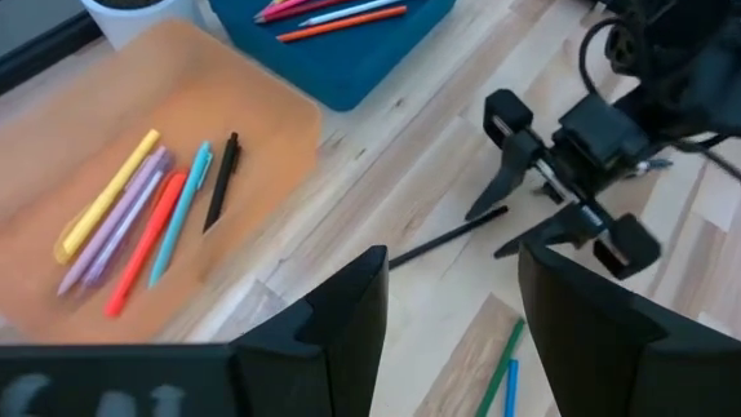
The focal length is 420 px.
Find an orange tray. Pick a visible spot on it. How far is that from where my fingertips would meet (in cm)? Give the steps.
Where the fingertips would meet: pixel (452, 262), depth ≈ 11.0 cm
Orange tray: pixel (174, 85), depth ≈ 42.4 cm
Ahead = object depth − fingertip depth = 42.4 − 11.0 = 31.4 cm
Right of the fingertips ≈ -25.4 cm
Down from the fingertips ≈ -12.5 cm
Distance = √(ahead² + right² + down²) = √(31.4² + (-25.4)² + (-12.5)²) = 42.3 cm
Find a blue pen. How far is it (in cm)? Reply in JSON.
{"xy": [200, 164], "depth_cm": 39.0}
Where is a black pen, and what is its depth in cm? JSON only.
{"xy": [233, 146], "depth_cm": 40.3}
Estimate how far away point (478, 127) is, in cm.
46.5
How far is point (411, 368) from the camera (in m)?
0.346
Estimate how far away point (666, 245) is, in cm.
42.9
